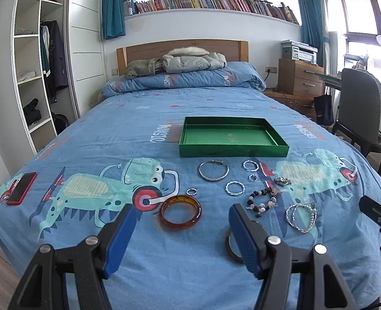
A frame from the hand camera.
Which sits further from the lens, the surface at x=315, y=114 or the surface at x=99, y=102?
The surface at x=315, y=114

the empty green tray at x=233, y=150 or the surface at x=68, y=112 nearer to camera
The empty green tray at x=233, y=150

How far does the camera sit from the surface at x=162, y=77? A rough figure will do. Don't use digits.
One hundred forty-five centimetres

